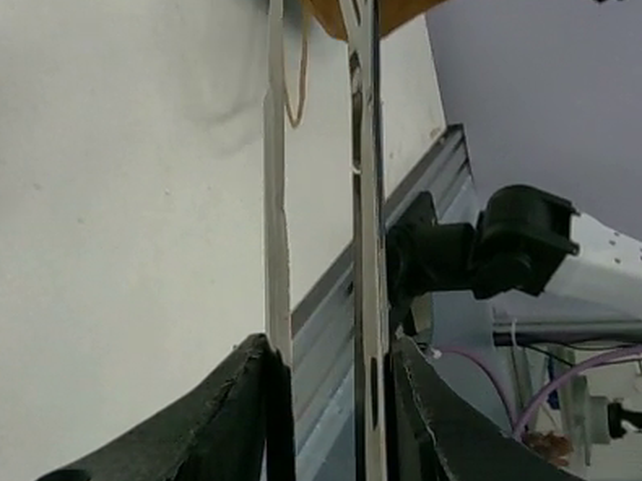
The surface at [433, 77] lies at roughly 75.0 cm from the camera.
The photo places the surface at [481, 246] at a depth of 52.1 cm.
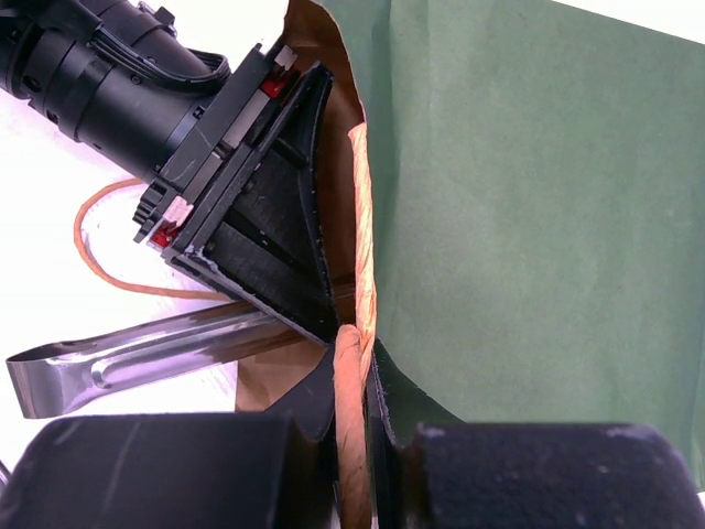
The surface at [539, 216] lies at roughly 29.3 cm from the camera.
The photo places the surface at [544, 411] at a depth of 29.2 cm.
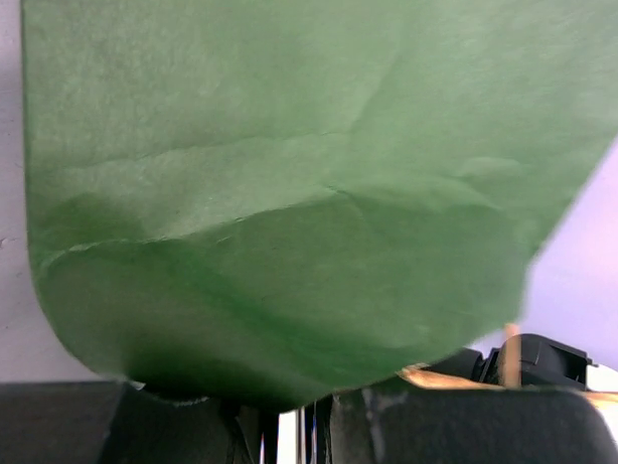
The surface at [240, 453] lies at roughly 6.2 cm from the camera.
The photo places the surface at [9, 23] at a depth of 10.2 cm.
